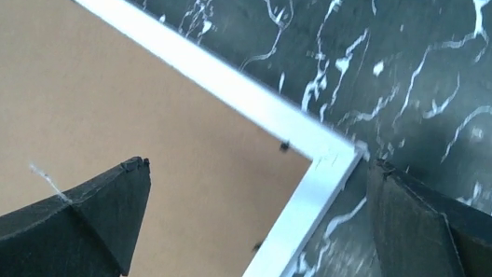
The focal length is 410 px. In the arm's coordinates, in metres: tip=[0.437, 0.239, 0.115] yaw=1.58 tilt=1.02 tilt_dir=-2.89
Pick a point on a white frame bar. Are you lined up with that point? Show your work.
White frame bar: at (332, 152)
Spot straight below the gripper: (312, 163)
Error right in the picture ≈ 0.011 m
Error up in the picture ≈ 0.006 m
Picture right, in the arm's axes = (cos(yaw), sin(yaw)) = (cos(1.58), sin(1.58)) = (-0.009, 1.000)
Picture up, in the arm's axes = (-sin(yaw), cos(yaw)) = (-1.000, -0.009)
Move = error right × picture right + error up × picture up = 0.011 × (-0.009, 1.000) + 0.006 × (-1.000, -0.009) = (-0.006, 0.011) m
Goal = tip + move = (0.437, 0.239) + (-0.006, 0.011) = (0.431, 0.250) m
Length of the move = √((-0.006)² + 0.011²) = 0.013 m
Lined up (within 0.02 m)? 0.013 < 0.02, so yes
